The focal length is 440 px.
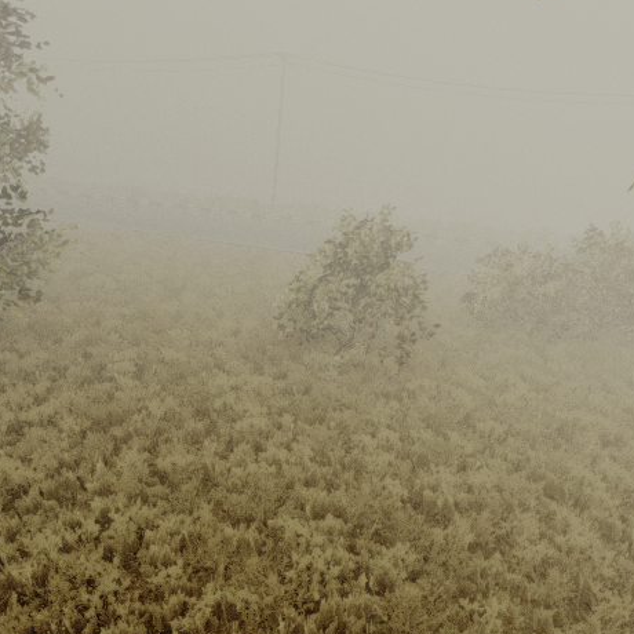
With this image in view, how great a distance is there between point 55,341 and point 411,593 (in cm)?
993

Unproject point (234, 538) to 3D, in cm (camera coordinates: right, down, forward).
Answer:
(-104, 282, 548)

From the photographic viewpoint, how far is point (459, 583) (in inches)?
211

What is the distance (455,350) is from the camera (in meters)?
12.6

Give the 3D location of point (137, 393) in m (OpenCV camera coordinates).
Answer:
(-3.48, 1.50, 8.52)

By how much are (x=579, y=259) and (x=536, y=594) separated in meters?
12.4

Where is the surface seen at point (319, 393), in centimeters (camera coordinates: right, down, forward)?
(5, 168, 951)

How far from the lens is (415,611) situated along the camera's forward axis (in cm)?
464

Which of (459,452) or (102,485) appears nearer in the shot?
(102,485)

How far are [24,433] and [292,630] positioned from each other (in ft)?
19.1

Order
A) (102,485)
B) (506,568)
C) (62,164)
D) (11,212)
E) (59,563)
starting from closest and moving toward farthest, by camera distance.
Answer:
(59,563)
(506,568)
(102,485)
(11,212)
(62,164)

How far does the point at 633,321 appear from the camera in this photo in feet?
45.4

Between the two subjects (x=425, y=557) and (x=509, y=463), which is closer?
(x=425, y=557)

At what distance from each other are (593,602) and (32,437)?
26.7ft

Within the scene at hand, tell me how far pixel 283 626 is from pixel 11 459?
4.72m

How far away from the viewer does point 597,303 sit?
13070 millimetres

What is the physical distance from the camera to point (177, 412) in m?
8.36

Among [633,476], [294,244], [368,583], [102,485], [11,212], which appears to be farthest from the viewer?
[294,244]

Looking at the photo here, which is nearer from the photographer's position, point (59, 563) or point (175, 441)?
point (59, 563)

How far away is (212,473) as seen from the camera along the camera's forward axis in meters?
6.68

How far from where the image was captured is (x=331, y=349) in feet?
37.1

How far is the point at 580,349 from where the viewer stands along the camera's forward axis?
1253 centimetres

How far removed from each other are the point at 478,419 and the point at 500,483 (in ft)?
7.14
